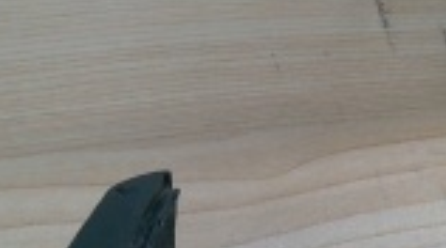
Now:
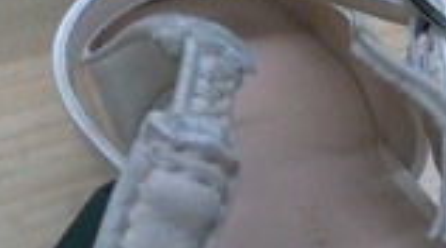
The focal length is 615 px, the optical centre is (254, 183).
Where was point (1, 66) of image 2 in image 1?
out of view
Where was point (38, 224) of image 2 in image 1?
out of view
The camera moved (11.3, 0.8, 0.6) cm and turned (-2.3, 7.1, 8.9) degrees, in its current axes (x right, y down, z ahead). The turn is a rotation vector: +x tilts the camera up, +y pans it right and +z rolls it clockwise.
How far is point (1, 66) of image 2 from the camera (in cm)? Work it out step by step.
Same point in image 1: out of view, so can't triangulate
Depth: about 19.2 cm
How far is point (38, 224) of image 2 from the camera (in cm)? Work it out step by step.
Same point in image 1: out of view, so can't triangulate
Depth: about 16.3 cm
